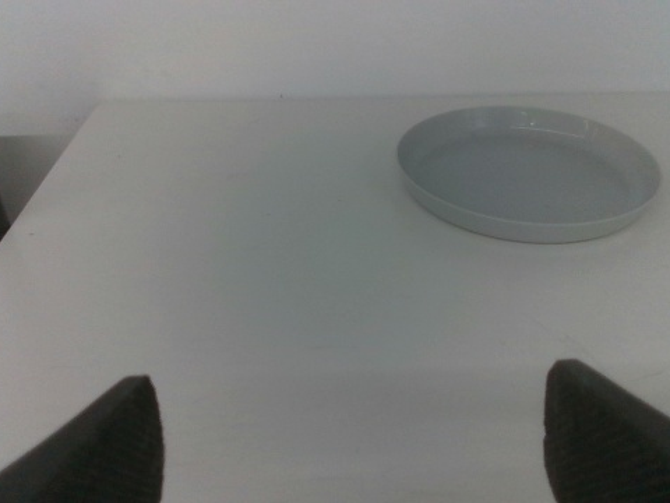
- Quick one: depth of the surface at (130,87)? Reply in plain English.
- From the lens, the surface at (130,87) is about 61.9 centimeters away.
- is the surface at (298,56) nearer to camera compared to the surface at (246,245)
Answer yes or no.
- no
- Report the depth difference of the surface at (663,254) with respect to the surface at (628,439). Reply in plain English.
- Measured from the camera, the surface at (663,254) sits behind the surface at (628,439) by 30.3 centimeters.
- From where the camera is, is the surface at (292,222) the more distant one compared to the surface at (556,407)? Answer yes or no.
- yes
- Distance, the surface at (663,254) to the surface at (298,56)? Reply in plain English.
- The straight-line distance between the surface at (663,254) and the surface at (298,56) is 36.9 centimeters.
